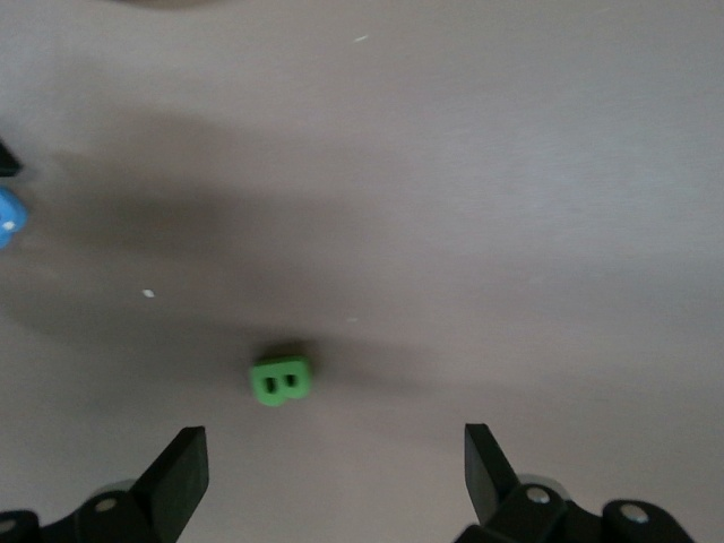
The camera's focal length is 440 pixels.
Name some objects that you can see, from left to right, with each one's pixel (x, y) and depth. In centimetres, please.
1. black plastic object: [9, 166]; 22.8 cm
2. blue plastic object: [13, 212]; 22.5 cm
3. green letter B: [274, 381]; 24.5 cm

